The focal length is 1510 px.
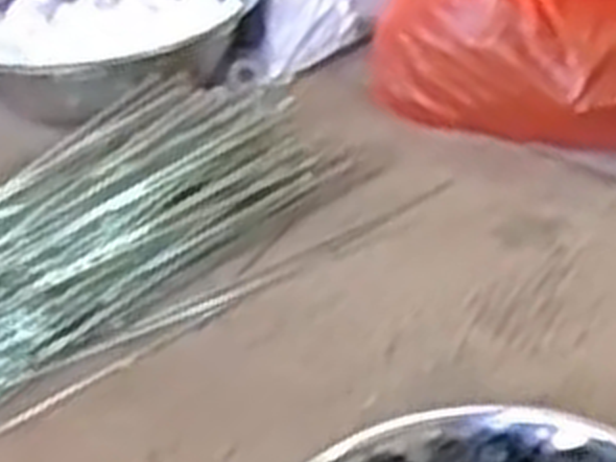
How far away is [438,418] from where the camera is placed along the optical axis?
659 mm

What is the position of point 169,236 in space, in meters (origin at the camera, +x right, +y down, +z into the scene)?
(-0.076, 0.003, 0.851)

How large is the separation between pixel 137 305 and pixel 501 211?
220mm

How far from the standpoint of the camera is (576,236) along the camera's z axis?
0.845 metres

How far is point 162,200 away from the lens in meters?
0.867

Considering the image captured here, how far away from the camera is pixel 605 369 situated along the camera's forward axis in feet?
2.390

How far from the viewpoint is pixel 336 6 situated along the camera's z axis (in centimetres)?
107.1

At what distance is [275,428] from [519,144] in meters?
0.296

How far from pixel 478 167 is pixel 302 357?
0.693 ft

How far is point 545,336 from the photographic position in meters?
0.758

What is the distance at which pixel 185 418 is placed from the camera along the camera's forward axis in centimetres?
73.6

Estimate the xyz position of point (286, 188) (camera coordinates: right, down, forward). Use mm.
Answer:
(-12, -25, 895)

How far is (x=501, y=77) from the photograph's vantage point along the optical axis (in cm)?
88.6

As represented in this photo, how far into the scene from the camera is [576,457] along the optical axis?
64.2 cm

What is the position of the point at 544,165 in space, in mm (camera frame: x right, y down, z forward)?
(144, -40, 912)
